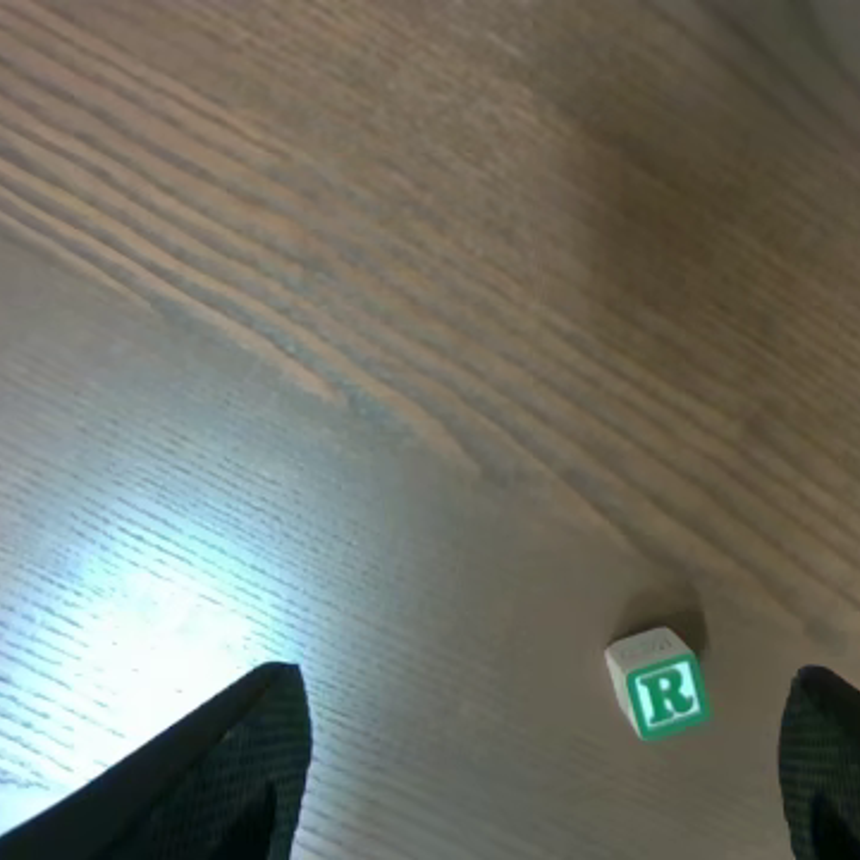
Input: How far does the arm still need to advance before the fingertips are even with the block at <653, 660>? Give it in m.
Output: It's 0.163 metres.
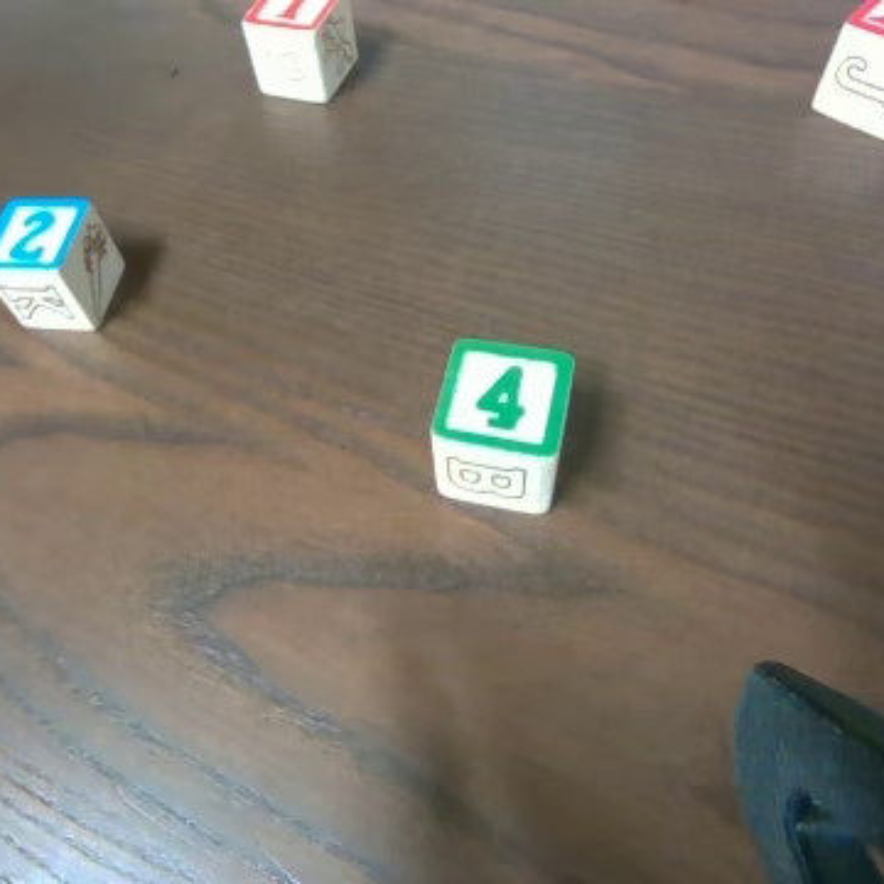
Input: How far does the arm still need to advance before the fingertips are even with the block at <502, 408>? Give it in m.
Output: It's 0.101 metres.
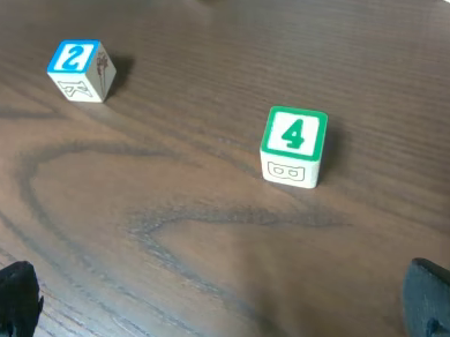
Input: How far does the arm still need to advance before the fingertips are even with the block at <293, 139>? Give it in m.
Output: It's 0.101 metres.
